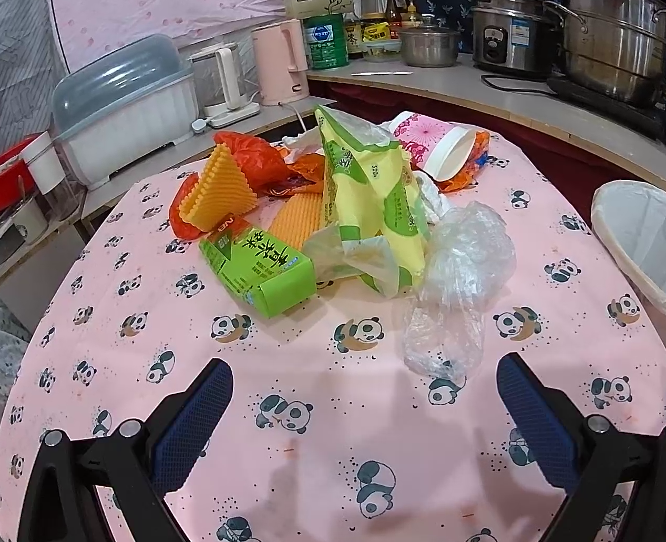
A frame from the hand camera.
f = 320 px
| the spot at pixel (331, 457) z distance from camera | 16.5 cm |
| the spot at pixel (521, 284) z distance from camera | 22.7 cm |
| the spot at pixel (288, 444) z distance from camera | 17.4 cm |
